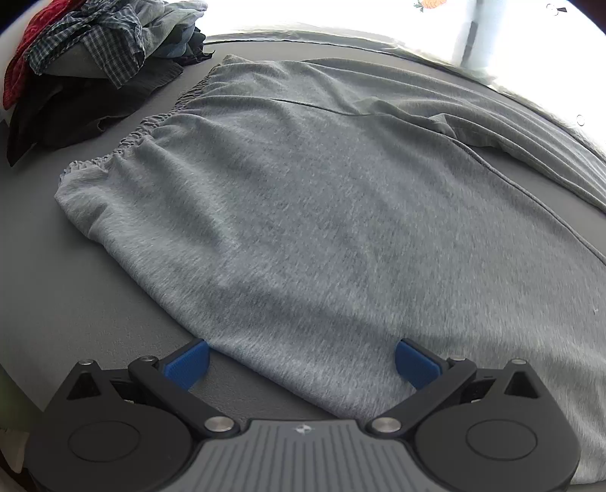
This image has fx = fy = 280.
For this image, determine the depth of pixel (364, 216).
A. 20 centimetres B. 83 centimetres C. 41 centimetres
-> A. 20 centimetres
Is it the grey trousers at pixel (322, 212) or pixel (142, 299) that's farther from the camera?
A. the grey trousers at pixel (322, 212) B. pixel (142, 299)
-> A. the grey trousers at pixel (322, 212)
In terms of distance from the camera, does pixel (169, 289) exceed pixel (247, 161)?
A. Yes B. No
-> B. No
The grey trousers at pixel (322, 212) and pixel (462, 133): distance?
A. 42 centimetres B. 21 centimetres
-> B. 21 centimetres
Can you estimate how far pixel (364, 216) is from pixel (142, 299)?
A. 65 centimetres B. 26 centimetres C. 16 centimetres D. 41 centimetres
-> C. 16 centimetres
Who's closer to the camera, pixel (491, 218) or pixel (462, 133)?
A. pixel (462, 133) B. pixel (491, 218)
-> B. pixel (491, 218)
Range to pixel (77, 255)?
A. 37 centimetres B. 19 centimetres
-> B. 19 centimetres
Tell me how far it is between pixel (491, 218) and pixel (169, 289).
A. 78 centimetres B. 26 centimetres C. 136 centimetres D. 45 centimetres
-> B. 26 centimetres
